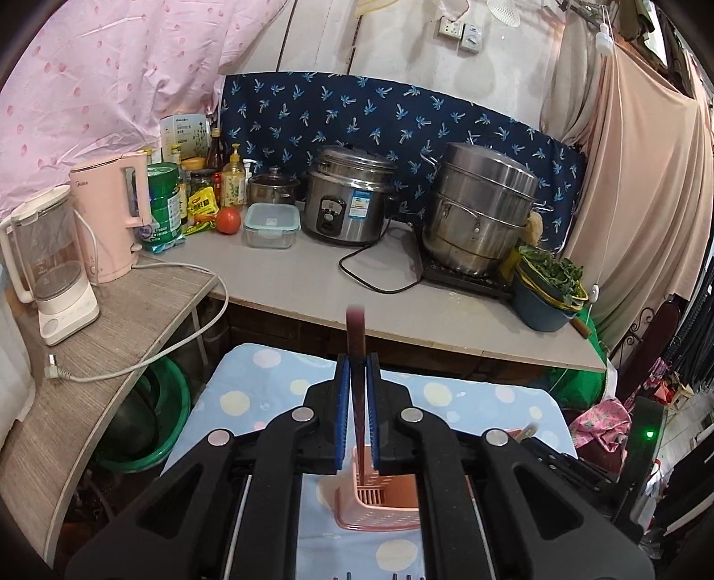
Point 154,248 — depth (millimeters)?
538 mm.

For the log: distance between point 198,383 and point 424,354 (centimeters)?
59.2 cm.

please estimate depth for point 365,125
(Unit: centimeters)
82.4 cm.

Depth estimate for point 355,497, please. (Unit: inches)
6.6 in.

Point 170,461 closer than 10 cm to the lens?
No.

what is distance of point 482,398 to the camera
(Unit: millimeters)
447 mm.

